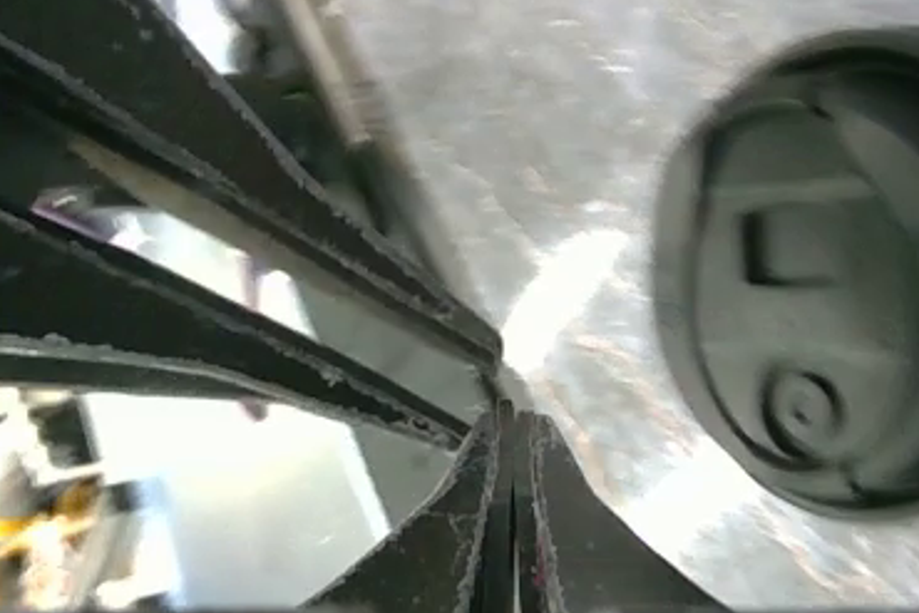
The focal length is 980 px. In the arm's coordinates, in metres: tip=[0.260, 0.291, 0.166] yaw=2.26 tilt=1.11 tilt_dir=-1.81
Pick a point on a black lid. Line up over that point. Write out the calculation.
Black lid: at (878, 234)
Spot straight below the gripper: (732, 398)
Gap right in the image ≈ 0.032 m
Gap up in the image ≈ 0.031 m
Image right, in the arm's axes = (cos(yaw), sin(yaw)) = (cos(2.26), sin(2.26)) = (-0.636, 0.772)
Image up, in the arm's axes = (-sin(yaw), cos(yaw)) = (-0.772, -0.636)
Move = gap right × image right + gap up × image up = 0.032 × (-0.636, 0.772) + 0.031 × (-0.772, -0.636) = (-0.044, 0.005) m
New position = tip + move = (0.260, 0.291) + (-0.044, 0.005) = (0.216, 0.296) m
Distance to move = √((-0.044)² + 0.005²) = 0.044 m
Lined up before the move (within 0.02 m)? 0.044 ≥ 0.02, so no
